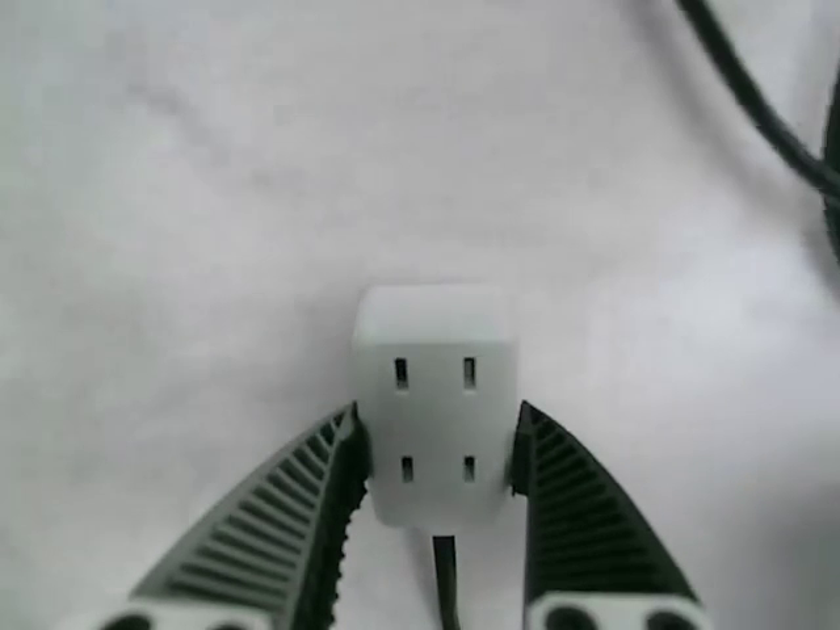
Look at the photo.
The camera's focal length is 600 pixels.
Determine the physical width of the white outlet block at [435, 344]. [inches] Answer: around 1.1in
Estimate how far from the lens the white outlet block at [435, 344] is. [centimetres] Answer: around 9.9cm
